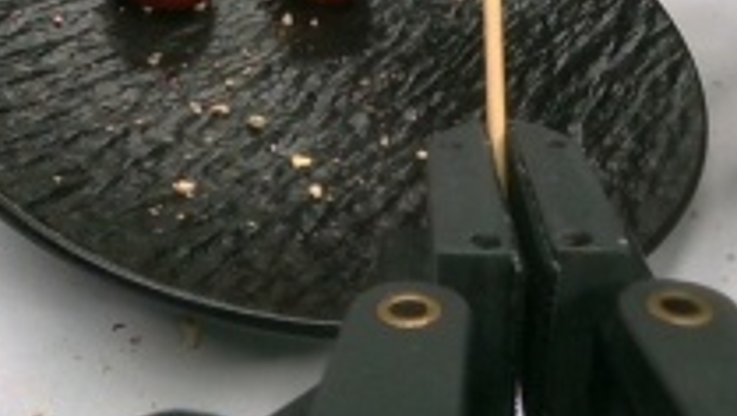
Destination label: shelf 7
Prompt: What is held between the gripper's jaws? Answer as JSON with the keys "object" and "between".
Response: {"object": "thin wooden skewer", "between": "gripper jaws"}

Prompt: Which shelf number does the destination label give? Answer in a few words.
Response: Shelf 7

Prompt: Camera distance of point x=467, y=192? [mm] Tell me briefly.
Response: 90 mm or so.

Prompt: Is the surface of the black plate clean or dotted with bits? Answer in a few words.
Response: Dotted with small pale bits.

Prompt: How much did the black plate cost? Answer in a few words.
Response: Can't tell from the photo.

